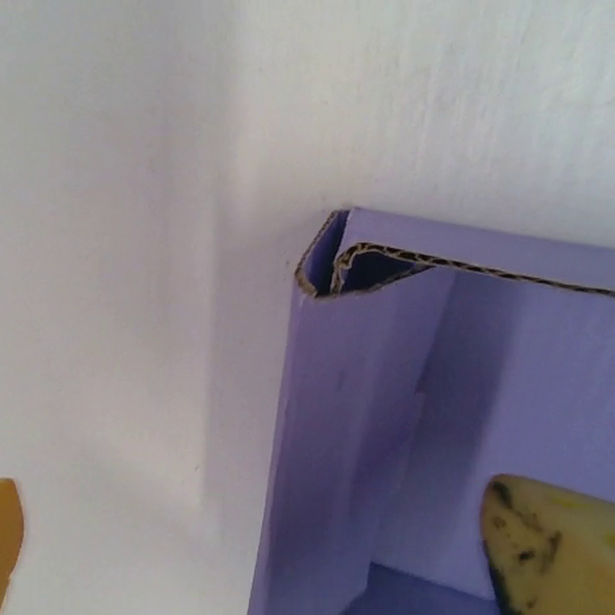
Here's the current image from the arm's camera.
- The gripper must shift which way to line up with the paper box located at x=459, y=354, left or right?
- Going by the photo, right.
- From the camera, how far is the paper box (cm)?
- About 11.5 centimeters.
